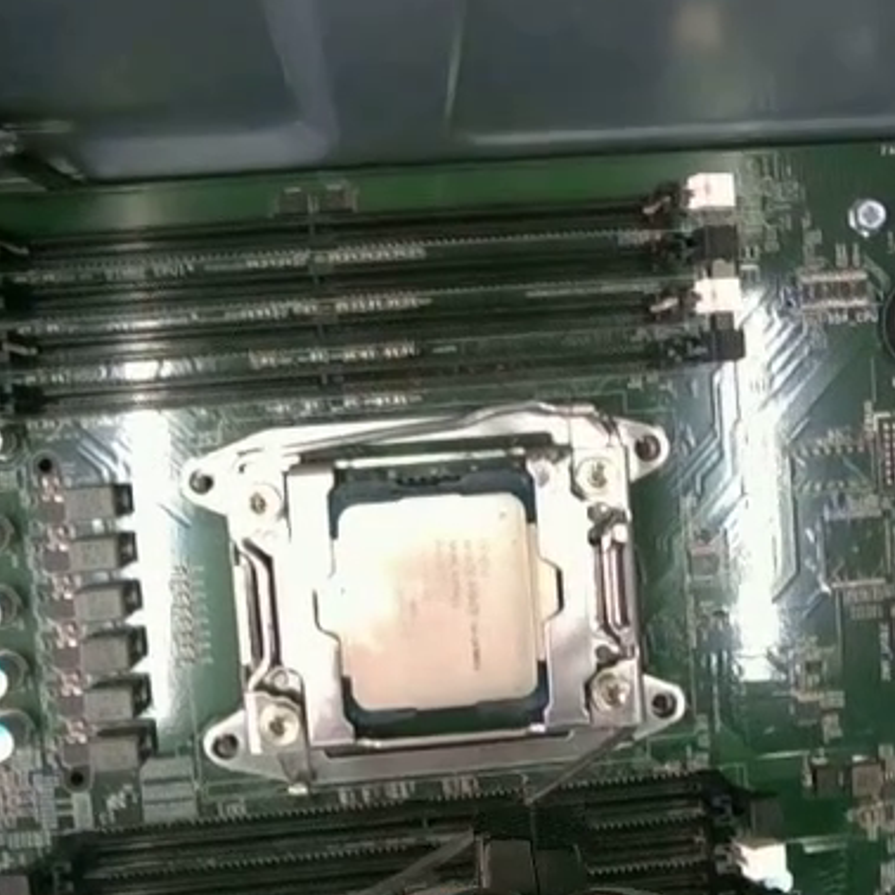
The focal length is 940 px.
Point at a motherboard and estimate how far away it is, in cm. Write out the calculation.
Position in the image: (202, 541)
Edge pixels: (378, 172), (400, 870)
Size in pixels = √((400 − 378)² + (870 − 172)²) = 698 px
True size ≈ 14.9 cm
Distance = focal length × true size / size in pixels = 940 × 14.9 / 698 = 20.1 cm
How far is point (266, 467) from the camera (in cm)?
19.8
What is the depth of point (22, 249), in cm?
19.1
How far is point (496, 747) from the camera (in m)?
0.20
